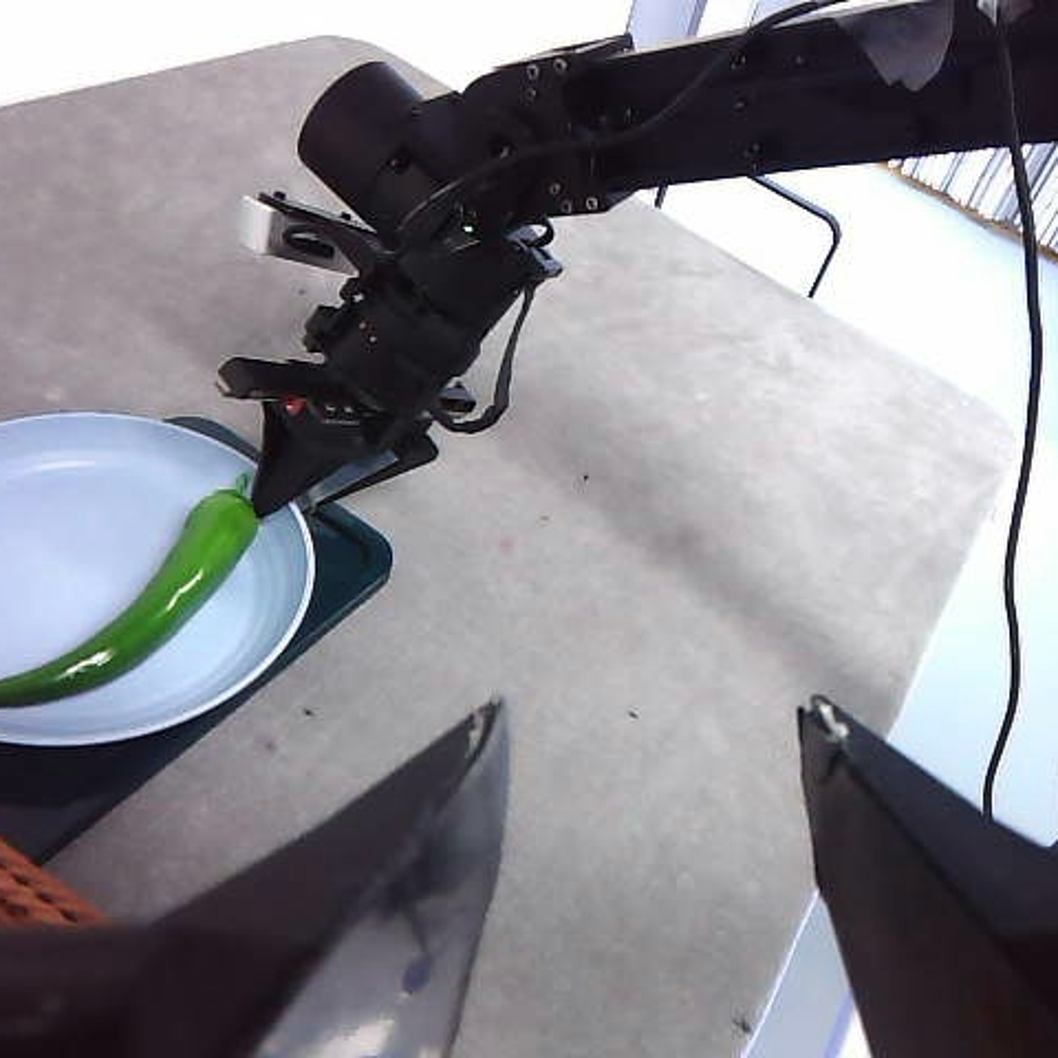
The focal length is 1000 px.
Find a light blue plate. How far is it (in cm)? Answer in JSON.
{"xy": [47, 508], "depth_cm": 51.7}
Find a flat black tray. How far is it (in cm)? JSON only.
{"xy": [344, 563], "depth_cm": 55.3}
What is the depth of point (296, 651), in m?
0.51
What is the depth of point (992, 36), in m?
0.34
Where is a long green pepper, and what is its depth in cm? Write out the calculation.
Position in the image: (137, 620)
Endpoints: (11, 706), (254, 516)
Apparent span = sqrt((254 - 11)^2 + (706 - 516)^2) = 308 px
Actual span: about 14.1 cm
Depth = focal length * actual span / apparent span = 1000 * 14.1 / 308 = 45.8 cm
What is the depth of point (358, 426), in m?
0.50
